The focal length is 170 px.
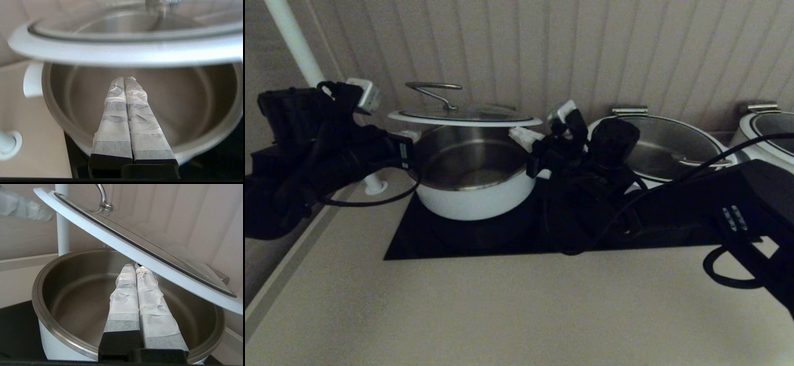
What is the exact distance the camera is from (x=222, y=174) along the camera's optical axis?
29.0 centimetres

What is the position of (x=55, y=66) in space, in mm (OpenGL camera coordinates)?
(-122, 44, -293)

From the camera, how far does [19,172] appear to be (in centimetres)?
27.2

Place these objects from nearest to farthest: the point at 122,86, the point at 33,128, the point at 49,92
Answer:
1. the point at 122,86
2. the point at 49,92
3. the point at 33,128

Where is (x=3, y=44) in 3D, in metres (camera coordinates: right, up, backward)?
(-0.300, 0.119, -0.391)

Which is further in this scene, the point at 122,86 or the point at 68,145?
the point at 68,145

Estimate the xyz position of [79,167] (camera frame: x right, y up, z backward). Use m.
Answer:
(-0.073, -0.136, -0.279)

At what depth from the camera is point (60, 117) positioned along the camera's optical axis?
220mm

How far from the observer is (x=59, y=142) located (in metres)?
0.304

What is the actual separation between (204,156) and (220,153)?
0.104ft

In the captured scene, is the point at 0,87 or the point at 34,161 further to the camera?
the point at 0,87

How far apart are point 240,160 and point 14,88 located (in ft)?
1.625

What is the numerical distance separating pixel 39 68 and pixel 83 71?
97 millimetres

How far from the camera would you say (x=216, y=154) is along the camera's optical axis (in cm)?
30.8

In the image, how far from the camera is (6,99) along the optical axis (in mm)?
361

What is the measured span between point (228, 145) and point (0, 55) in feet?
1.857

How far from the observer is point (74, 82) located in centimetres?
35.2

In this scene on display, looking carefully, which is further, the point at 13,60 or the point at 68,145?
the point at 13,60

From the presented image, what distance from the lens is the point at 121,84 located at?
0.396 ft

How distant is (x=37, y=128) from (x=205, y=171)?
0.326 m

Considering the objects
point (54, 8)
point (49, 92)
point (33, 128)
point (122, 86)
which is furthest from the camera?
point (54, 8)

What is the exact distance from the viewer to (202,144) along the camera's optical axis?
0.624 ft

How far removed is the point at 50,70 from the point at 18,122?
14.6 cm
